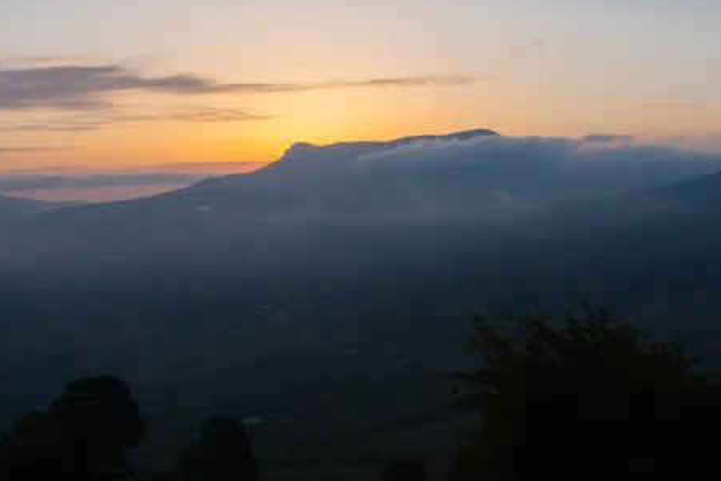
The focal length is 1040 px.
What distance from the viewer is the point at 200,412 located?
7390cm

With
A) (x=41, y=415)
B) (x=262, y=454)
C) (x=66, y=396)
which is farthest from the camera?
(x=262, y=454)

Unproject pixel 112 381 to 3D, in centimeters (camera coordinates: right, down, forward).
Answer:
(-769, 438, 3267)

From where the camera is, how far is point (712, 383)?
17978 millimetres

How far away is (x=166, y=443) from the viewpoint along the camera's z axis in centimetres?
6240

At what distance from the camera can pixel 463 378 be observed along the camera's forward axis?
54.6 ft

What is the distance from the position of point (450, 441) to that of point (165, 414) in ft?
91.0

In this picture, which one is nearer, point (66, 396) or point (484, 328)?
point (484, 328)

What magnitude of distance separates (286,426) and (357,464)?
19.3 m

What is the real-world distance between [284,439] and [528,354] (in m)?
44.9

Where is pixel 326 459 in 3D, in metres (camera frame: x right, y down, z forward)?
(-1.66, 10.79, 51.78)

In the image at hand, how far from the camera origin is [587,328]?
56.6ft

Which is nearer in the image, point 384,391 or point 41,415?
point 41,415

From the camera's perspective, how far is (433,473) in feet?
127

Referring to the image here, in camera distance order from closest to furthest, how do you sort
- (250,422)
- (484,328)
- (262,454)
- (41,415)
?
1. (484,328)
2. (41,415)
3. (262,454)
4. (250,422)

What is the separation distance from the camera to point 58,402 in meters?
31.4

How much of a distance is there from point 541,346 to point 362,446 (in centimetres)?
4004

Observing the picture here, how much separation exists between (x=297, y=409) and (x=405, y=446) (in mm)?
21369

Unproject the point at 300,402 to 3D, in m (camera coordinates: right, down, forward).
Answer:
(-4.31, 11.74, 75.95)

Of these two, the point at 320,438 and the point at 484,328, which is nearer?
the point at 484,328

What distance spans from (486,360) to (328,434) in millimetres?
45573

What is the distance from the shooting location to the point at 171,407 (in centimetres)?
7628

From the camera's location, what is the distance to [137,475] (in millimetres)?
24343
